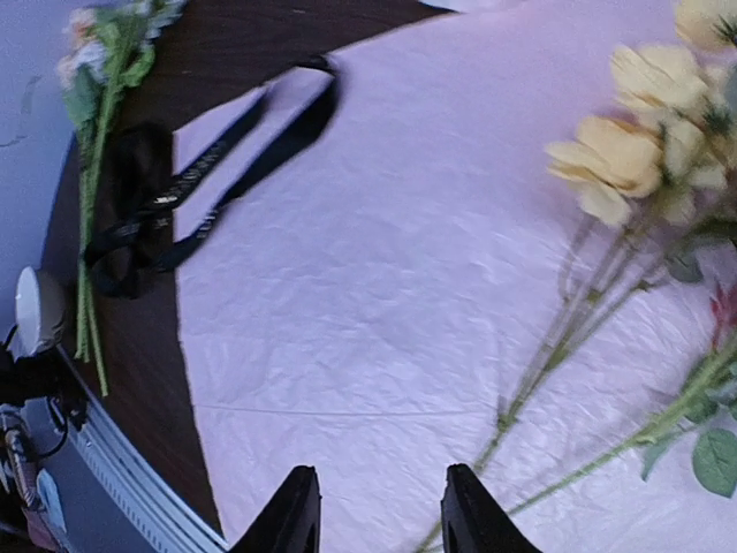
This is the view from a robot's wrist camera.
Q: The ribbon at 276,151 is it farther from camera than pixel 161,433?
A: nope
